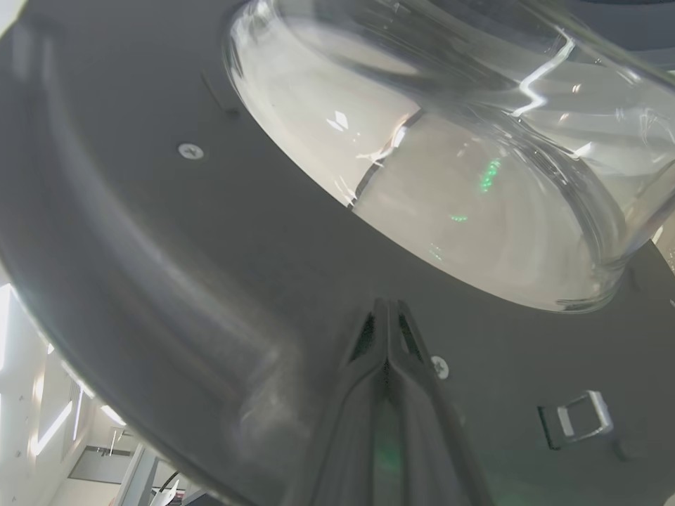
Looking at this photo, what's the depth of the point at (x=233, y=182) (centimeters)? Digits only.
14.3
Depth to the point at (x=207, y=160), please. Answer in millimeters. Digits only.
145
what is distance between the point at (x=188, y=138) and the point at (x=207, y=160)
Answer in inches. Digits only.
0.5
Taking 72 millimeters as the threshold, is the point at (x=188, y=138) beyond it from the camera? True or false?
True
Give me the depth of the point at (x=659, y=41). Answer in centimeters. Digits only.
25.5
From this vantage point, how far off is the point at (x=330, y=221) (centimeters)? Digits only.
14.7
